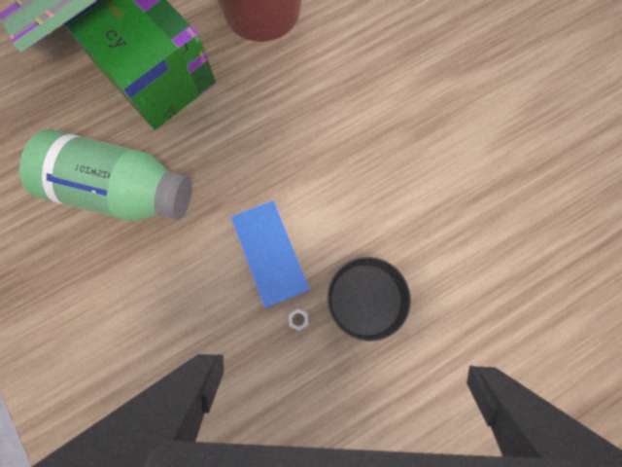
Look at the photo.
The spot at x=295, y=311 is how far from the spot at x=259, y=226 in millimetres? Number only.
65
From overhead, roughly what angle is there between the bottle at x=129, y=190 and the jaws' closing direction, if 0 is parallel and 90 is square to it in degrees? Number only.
12
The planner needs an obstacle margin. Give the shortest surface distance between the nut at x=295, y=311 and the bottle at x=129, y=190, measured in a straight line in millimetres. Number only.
97
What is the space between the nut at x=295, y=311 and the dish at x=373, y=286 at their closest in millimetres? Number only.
15
